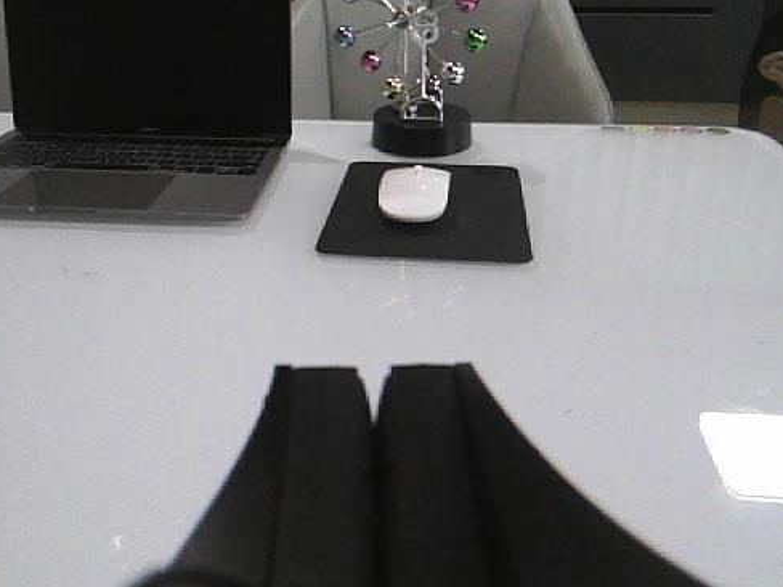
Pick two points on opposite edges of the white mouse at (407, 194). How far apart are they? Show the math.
True span ≈ 5.5 cm
Edge pixels: (379, 194), (446, 194)
Span in the image = 446 − 379 = 67 px
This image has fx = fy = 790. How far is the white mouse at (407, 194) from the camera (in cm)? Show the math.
Depth = focal length × true span / span in the image = 790 × 5.5 / 67 = 64.9 cm
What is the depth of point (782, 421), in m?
0.412
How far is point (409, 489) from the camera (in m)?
0.089
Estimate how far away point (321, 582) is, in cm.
7.4
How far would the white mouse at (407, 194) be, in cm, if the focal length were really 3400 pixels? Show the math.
Depth = focal length × true span / span in the image = 3400 × 5.5 / 67 = 279.1 cm
